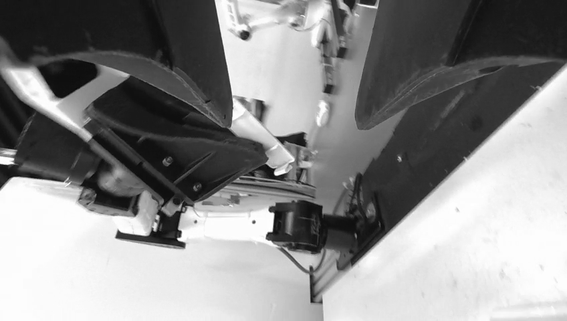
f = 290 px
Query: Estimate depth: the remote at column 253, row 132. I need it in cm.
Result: About 18.8 cm.
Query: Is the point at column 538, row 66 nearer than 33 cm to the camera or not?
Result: Yep.
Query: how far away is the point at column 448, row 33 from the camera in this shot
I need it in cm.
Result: About 6.7 cm.
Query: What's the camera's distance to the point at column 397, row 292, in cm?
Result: About 36.8 cm.
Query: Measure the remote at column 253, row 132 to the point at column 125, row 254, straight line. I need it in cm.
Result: About 73.3 cm.
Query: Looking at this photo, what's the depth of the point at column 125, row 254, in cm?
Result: About 74.5 cm.
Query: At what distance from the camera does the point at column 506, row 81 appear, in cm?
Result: About 25.1 cm.
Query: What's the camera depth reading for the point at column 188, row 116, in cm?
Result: About 20.8 cm.
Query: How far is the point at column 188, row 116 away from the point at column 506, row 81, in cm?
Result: About 26.9 cm.
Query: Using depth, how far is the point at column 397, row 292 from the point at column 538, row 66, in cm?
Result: About 28.9 cm.
